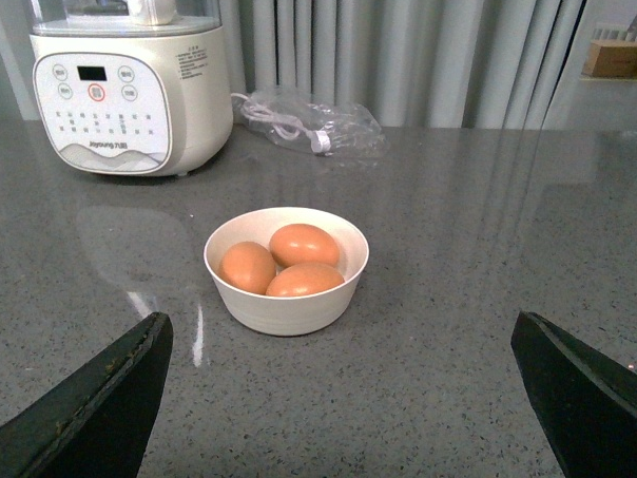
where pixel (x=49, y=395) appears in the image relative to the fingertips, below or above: Below.
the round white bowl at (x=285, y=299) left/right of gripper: Left.
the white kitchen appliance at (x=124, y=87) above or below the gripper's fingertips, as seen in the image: Above.
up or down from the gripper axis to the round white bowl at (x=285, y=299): Down.
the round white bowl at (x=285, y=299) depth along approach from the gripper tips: 126 millimetres.
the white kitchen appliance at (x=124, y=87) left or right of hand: Left.
